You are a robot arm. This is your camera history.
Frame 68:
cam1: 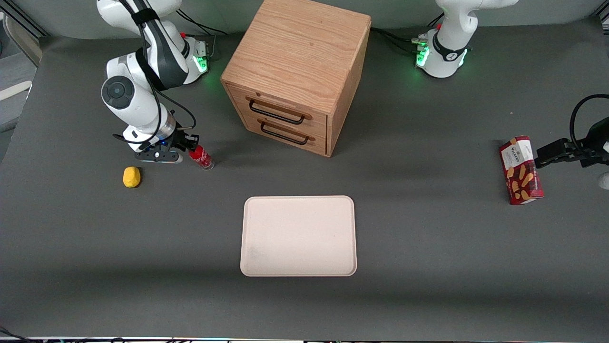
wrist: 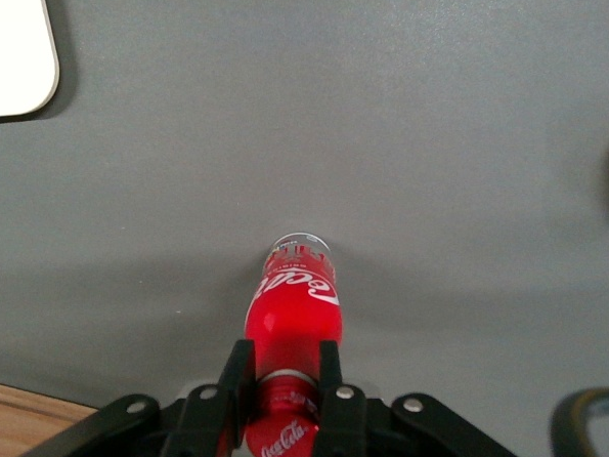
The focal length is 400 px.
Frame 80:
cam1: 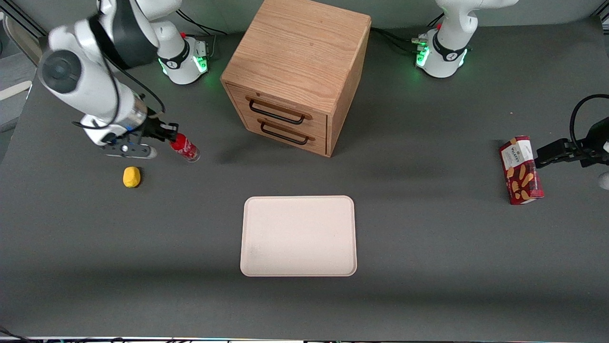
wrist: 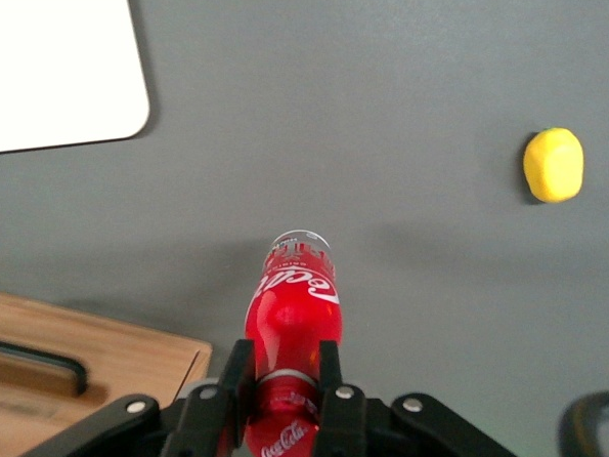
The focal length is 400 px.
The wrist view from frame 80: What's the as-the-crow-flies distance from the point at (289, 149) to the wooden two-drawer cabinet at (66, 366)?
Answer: about 30.5 centimeters
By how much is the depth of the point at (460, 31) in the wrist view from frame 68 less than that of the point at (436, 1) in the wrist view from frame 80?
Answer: 11.9 centimeters
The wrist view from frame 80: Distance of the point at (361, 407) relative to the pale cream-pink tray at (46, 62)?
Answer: about 46.9 centimeters
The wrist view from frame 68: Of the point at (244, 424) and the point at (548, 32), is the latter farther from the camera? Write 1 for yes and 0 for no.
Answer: 1
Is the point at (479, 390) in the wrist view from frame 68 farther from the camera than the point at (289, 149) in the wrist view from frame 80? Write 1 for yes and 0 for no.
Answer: 0
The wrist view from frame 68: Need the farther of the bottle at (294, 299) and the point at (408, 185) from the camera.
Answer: the point at (408, 185)
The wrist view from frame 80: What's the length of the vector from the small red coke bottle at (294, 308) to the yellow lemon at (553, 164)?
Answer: about 35.5 centimeters
